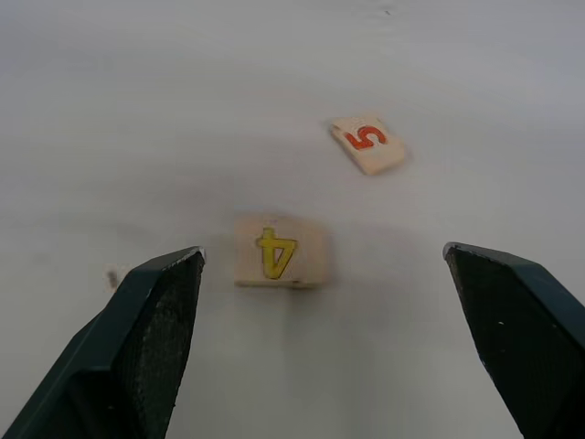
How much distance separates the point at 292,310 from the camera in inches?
5.08

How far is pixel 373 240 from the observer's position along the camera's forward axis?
150 mm

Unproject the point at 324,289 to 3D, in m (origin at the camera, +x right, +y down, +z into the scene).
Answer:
(0.012, 0.027, 0.135)

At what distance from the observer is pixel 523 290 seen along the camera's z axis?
2.72 inches

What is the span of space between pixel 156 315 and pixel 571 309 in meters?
0.08

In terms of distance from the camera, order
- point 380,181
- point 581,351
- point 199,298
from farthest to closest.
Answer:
point 380,181, point 199,298, point 581,351

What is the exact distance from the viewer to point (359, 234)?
0.494 feet

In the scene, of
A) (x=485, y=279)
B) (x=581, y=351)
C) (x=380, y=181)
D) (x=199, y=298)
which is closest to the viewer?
(x=581, y=351)

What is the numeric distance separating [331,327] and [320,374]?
17mm

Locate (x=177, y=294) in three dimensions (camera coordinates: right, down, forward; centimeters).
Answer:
(-2.6, 1.7, 8.1)

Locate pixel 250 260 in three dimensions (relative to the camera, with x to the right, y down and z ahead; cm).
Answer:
(-1.5, 1.6, 13.6)

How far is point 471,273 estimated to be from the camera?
0.09m

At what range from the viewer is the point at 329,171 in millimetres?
169

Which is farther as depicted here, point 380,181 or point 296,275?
point 380,181

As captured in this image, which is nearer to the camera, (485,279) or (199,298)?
(485,279)

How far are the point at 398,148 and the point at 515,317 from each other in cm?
12.6

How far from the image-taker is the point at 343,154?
17.7 centimetres

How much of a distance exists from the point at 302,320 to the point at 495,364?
0.07 meters

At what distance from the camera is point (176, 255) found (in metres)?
0.09

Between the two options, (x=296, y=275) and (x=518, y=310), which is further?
(x=296, y=275)

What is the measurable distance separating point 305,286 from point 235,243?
1.25 inches

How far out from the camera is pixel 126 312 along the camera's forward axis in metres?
0.06
